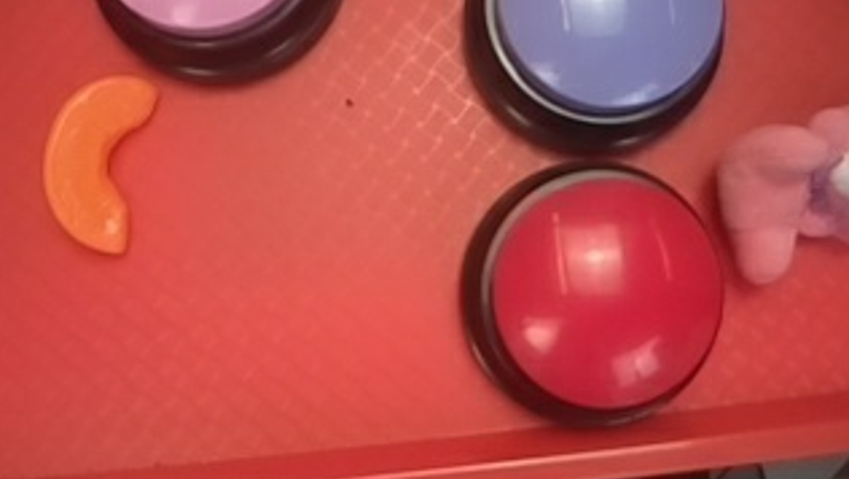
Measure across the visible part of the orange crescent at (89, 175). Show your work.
Actual size ~ 5.6 cm
Endpoints: (76, 241), (110, 77)
Size in pixels = sqrt((110 - 76)**2 + (241 - 77)**2) = 167 px
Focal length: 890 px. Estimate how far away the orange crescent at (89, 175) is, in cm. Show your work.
Distance from the camera = focal length * actual size / size in pixels = 890 * 5.6 / 167 = 29.8 cm
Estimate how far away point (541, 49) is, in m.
0.272
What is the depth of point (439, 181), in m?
0.303
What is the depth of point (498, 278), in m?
0.278
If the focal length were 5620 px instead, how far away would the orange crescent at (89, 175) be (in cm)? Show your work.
Distance from the camera = focal length * actual size / size in pixels = 5620 * 5.6 / 167 = 188.5 cm
